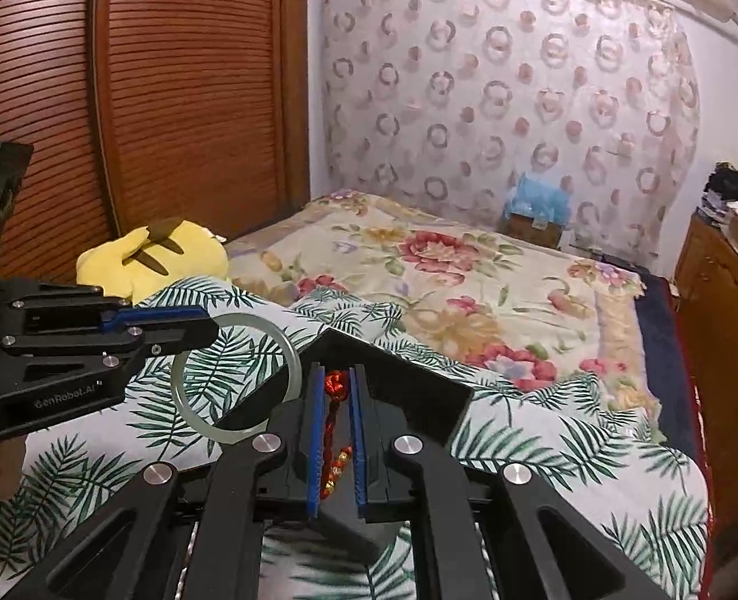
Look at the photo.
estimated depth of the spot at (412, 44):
162 centimeters.
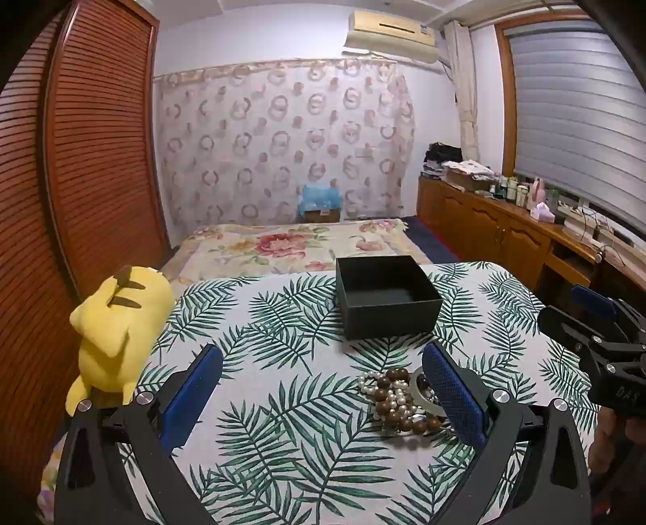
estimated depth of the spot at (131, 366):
41 centimeters.
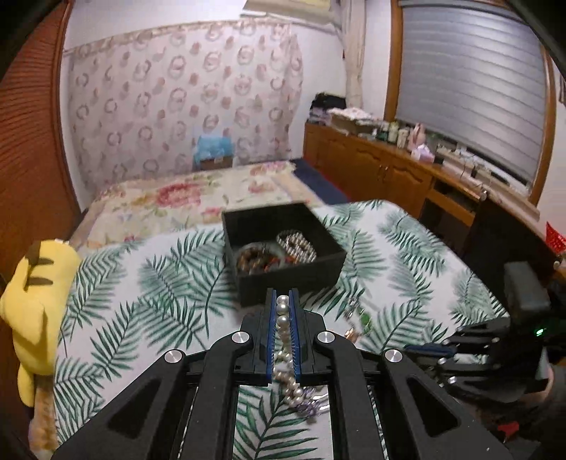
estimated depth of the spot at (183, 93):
146 centimeters.
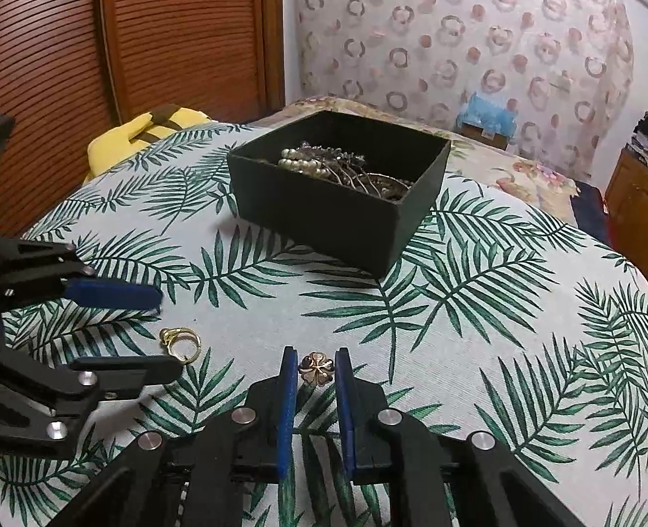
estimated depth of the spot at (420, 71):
165 centimeters.
